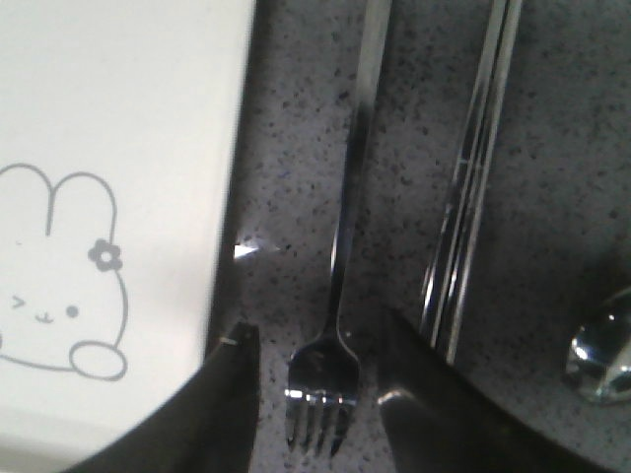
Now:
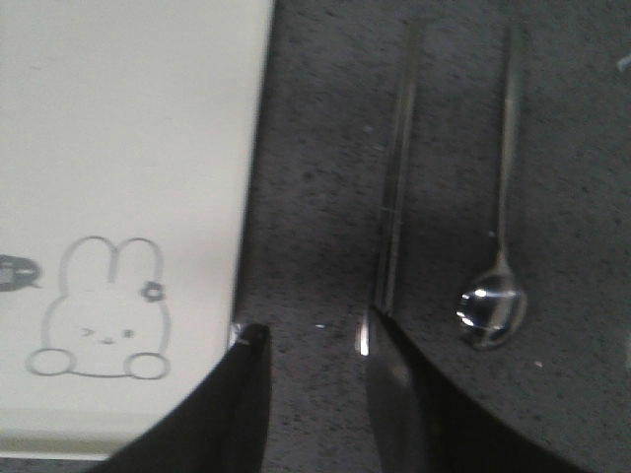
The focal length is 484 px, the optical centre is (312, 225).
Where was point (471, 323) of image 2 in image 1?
[586, 356]
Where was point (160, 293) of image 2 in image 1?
[115, 258]
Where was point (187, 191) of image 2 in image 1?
[158, 111]
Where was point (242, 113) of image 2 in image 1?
out of view
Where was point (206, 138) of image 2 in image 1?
[190, 27]
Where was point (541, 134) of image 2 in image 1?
out of view
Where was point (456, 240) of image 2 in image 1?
[585, 224]
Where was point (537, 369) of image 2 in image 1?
out of view
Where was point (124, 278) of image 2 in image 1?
[66, 232]
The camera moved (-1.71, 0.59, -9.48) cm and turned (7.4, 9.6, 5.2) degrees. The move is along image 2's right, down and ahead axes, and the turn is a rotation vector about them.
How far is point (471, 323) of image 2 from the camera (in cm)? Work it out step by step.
Match in image 1: (586, 356)
Lens distortion: small
With the camera's turn undone = (586, 356) rotated by (-7.4, -9.6, -5.2) degrees = (508, 391)
Parallax in y = 391 - 323 = 68 px
Pixels from centre = 391 - 225 = 166 px
Depth = (focal length * move down - pixels from centre * move ahead) / parallax = (484 * 0.59 - 166 * (-9.48)) / 68 = (285.56 - (-1573.68)) / 68 = 1859.24 / 68 = 27.3 cm
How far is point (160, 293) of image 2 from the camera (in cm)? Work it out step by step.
Match in image 1: (115, 258)
Lens distortion: small
With the camera's turn undone = (115, 258) rotated by (-7.4, -9.6, -5.2) degrees = (14, 352)
Parallax in x = 14 - 160 = -146 px
Pixels from centre = 14 - 312 = -298 px
Depth = (focal length * move right - pixels from centre * move ahead) / parallax = (484 * (-1.71) - (-298) * (-9.48)) / (-146) = (-827.64 - 2825.04) / (-146) = -3652.68 / (-146) = 25.0 cm
